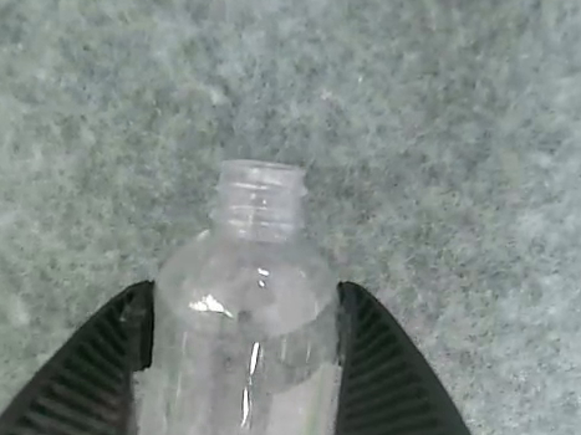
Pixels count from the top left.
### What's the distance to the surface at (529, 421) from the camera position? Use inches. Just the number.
7.3

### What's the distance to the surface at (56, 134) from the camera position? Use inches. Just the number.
5.3

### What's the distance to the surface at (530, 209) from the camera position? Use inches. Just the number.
6.5

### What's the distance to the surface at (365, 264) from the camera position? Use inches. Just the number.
6.3

